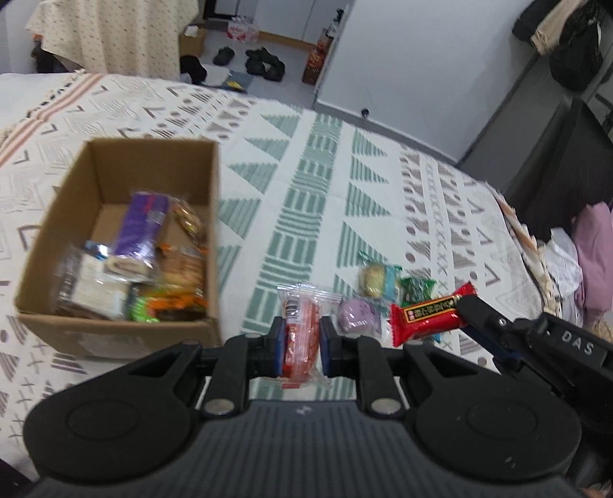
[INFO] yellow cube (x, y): not in this picture
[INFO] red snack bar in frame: 1
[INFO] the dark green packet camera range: 32.4 centimeters
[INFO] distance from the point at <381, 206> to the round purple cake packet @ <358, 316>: 20.5 centimeters
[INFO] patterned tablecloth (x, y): <307, 184>
